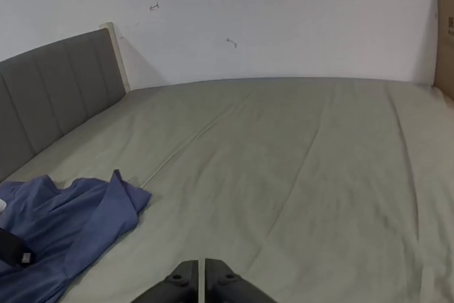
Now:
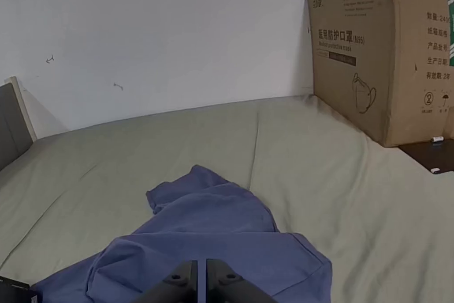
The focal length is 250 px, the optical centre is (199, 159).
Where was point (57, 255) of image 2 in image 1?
[186, 230]
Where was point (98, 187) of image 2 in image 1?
[227, 148]
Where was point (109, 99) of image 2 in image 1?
[220, 55]
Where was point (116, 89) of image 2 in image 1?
[229, 45]
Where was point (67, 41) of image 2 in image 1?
out of view
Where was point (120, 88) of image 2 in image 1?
[234, 44]
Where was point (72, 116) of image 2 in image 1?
[174, 69]
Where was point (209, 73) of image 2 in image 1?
[334, 42]
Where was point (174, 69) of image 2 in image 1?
[297, 31]
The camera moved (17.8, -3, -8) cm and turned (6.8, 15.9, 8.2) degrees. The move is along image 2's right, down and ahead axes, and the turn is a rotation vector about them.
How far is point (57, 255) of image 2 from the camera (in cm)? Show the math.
Same point in image 1: (186, 230)
Lens distortion: too large to triangulate
Estimated depth: about 41.9 cm
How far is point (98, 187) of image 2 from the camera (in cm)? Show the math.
Same point in image 1: (227, 148)
Lens distortion: too large to triangulate
Estimated depth: about 63.6 cm
